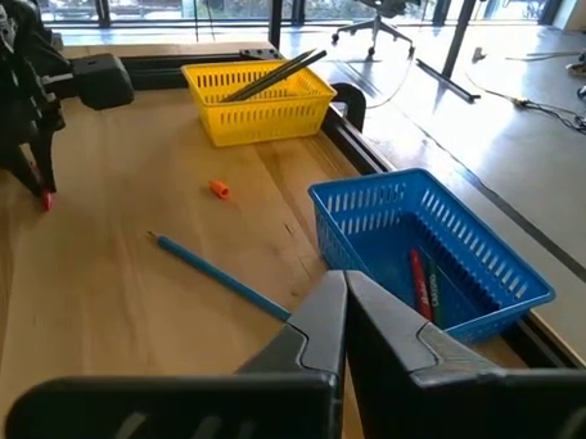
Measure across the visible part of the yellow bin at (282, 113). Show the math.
Real span ≈ 14.5 cm
Edge pixels: (198, 106), (331, 97)
Apparent span = √((331 − 198)² + (106 − 97)²) = 133 px
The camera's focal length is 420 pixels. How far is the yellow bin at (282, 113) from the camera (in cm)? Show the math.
Distance = focal length × real span / apparent span = 420 × 14.5 / 133 = 45.8 cm
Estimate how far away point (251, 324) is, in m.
0.287
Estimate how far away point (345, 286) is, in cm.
9.3
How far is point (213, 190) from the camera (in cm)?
39.1
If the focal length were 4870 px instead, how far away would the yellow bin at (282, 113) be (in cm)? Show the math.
Distance = focal length × real span / apparent span = 4870 × 14.5 / 133 = 530.9 cm
